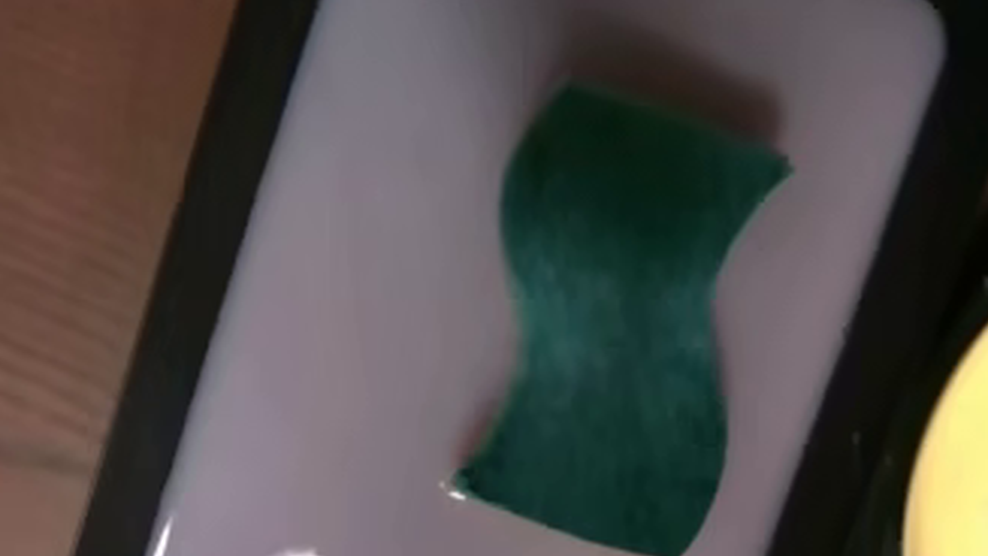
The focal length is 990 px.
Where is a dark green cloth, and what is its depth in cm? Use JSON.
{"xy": [636, 188], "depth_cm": 24.9}
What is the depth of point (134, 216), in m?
0.271
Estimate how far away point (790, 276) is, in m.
0.281
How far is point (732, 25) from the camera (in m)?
0.272
